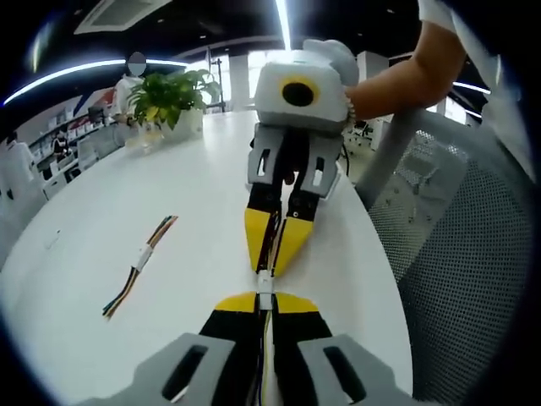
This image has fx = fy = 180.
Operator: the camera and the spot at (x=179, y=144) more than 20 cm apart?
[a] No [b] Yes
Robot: b
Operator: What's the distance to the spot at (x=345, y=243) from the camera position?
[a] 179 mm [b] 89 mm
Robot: a
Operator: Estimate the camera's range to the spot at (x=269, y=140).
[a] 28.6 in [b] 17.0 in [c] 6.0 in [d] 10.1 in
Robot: c
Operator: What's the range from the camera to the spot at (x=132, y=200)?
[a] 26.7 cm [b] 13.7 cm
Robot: a
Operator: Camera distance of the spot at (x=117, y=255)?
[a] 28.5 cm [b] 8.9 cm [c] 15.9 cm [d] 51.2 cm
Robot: c
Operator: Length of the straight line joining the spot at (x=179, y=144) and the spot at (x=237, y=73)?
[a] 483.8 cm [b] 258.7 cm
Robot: a
